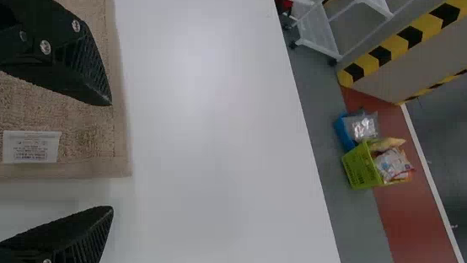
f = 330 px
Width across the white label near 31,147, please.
about 1.9cm
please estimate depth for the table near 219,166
about 27.4cm
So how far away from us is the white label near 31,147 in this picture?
about 19.1cm
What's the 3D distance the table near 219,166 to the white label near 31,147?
about 13.5cm
